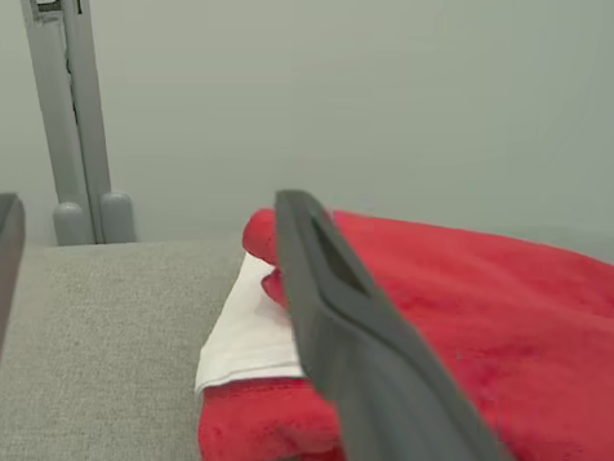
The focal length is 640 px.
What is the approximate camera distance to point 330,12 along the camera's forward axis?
680mm

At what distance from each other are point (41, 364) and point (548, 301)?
23.9 cm

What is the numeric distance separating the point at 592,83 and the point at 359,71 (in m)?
0.254

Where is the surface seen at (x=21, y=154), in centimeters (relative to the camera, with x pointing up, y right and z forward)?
(8.4, -32.0, 67.6)

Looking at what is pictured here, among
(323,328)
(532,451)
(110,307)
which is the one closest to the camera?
(323,328)

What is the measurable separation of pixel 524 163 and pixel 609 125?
0.097 metres

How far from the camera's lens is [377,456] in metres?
0.077

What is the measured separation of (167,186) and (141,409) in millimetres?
473

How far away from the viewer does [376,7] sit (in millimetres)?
687

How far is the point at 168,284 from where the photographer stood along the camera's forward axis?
0.401 m

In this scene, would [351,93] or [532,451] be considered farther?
[351,93]

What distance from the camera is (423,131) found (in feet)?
2.538

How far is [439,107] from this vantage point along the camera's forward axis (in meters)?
0.762

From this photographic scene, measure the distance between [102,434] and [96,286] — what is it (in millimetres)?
124

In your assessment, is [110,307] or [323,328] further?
[110,307]

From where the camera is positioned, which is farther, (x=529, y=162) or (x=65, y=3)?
(x=529, y=162)

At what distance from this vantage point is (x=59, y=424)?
0.961 ft

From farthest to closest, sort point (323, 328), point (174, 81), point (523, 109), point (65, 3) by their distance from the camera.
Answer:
point (523, 109) > point (174, 81) > point (65, 3) > point (323, 328)

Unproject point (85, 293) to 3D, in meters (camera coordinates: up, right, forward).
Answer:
(-0.041, -0.135, 0.384)

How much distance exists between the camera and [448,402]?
0.081m

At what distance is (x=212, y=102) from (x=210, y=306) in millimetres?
376

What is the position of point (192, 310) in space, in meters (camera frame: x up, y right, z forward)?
(-0.047, -0.065, 0.376)

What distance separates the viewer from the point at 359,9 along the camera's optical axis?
0.685m
